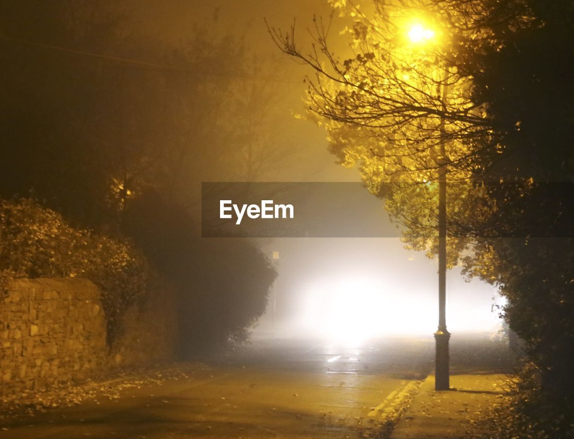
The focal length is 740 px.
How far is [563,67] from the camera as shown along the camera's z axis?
24.1 ft

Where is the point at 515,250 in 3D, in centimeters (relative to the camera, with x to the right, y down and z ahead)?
(345, 46, 1108)

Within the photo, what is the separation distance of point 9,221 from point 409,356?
15496 mm

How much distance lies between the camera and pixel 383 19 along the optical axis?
1051 cm

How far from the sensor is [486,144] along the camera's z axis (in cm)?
902

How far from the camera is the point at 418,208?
53.9 feet

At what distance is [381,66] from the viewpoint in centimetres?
1007

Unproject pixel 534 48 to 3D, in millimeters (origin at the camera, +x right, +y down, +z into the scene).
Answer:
(2553, -1764, 7546)

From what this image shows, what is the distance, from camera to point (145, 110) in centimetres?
2406

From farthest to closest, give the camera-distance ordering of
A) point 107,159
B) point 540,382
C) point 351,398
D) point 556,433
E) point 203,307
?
point 203,307 > point 107,159 > point 351,398 > point 540,382 > point 556,433

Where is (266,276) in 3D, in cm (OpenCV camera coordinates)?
(-82, 235, 3044)

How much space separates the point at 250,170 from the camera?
28.7 metres

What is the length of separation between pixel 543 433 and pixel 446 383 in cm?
688

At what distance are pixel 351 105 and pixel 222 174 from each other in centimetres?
1956

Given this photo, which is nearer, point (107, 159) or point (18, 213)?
point (18, 213)

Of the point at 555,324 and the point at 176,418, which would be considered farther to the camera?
the point at 176,418

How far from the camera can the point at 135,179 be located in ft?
77.5

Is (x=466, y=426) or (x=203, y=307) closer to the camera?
(x=466, y=426)

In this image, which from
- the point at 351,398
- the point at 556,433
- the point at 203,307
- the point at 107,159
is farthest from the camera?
the point at 203,307

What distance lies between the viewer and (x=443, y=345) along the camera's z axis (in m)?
16.0

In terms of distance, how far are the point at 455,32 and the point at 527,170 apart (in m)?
2.20

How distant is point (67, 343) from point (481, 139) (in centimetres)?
1091

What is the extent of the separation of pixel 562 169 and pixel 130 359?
48.4 ft
